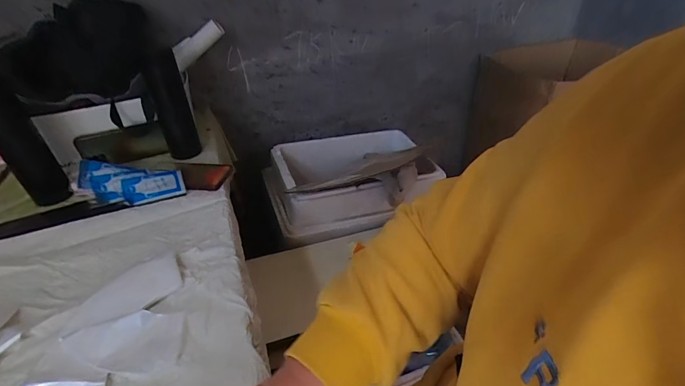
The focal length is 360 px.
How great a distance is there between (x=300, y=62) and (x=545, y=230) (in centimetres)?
82.1

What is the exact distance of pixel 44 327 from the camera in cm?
41.5

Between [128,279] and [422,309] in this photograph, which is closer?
[422,309]

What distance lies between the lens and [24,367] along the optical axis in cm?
37.6

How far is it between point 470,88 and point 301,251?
2.488 feet

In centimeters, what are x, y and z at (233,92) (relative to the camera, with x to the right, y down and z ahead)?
(-28.2, -26.0, 92.0)

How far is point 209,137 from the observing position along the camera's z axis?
784mm

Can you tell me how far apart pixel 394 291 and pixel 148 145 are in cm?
62.0

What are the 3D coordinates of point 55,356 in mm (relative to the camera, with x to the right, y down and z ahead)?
(-306, 174, 379)

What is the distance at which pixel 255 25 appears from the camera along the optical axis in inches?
35.78

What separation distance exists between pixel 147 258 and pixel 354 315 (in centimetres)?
33.6

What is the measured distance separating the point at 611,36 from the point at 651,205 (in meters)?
1.318

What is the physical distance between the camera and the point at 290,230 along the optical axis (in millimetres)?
858

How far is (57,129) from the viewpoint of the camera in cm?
63.6

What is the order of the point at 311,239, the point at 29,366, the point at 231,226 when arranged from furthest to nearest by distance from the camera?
the point at 311,239
the point at 231,226
the point at 29,366

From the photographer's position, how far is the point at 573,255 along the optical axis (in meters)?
0.185

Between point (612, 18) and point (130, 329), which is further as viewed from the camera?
point (612, 18)

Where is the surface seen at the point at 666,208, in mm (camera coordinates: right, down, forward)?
(137, 7, 150)

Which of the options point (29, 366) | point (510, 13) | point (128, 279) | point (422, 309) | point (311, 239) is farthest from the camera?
point (510, 13)

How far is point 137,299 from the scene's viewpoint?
0.426m

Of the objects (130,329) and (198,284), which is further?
(198,284)

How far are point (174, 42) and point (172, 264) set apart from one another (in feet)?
1.933

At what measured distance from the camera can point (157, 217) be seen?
1.861 ft
